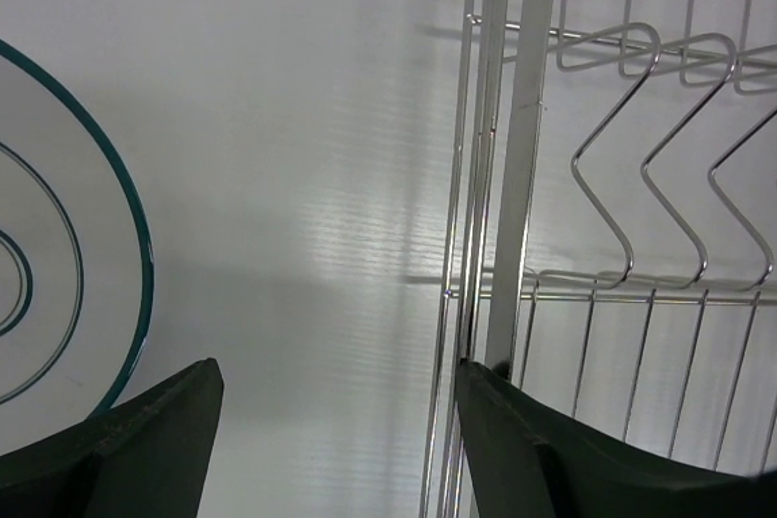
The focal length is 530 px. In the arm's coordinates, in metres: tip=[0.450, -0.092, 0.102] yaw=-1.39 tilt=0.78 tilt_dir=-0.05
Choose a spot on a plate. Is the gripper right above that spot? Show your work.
Plate: at (37, 259)
Where the gripper would land: (297, 324)
Gap right in the image: about -0.104 m
Gap up in the image: about 0.031 m
Image right, in the arm's axes = (cos(yaw), sin(yaw)) = (cos(-1.39), sin(-1.39)) = (0.180, -0.984)
Image up, in the arm's axes = (-sin(yaw), cos(yaw)) = (0.984, 0.180)
Move = gap right * image right + gap up * image up = -0.104 * (0.180, -0.984) + 0.031 * (0.984, 0.180) = (0.012, 0.108) m
Goal = tip + move = (0.450, -0.092) + (0.012, 0.108) = (0.462, 0.016) m
Distance to move = sqrt(0.012^2 + 0.108^2) = 0.109 m
Lined up (within 0.02 m)? 0.109 >= 0.02, so no
